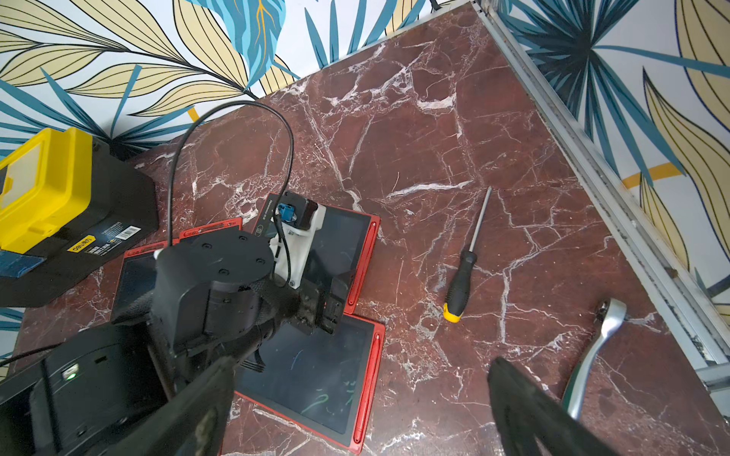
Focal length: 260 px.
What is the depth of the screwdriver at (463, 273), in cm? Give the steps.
Actual size ≈ 17.1 cm
Edge pixels: (450, 321), (484, 198)
Size in the image = √((484 − 450)² + (321 − 198)²) = 128 px
Distance = focal length × actual size / size in the image = 260 × 17.1 / 128 = 34.7 cm
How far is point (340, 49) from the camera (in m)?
0.56
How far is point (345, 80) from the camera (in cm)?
52.4
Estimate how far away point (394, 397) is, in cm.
32.5
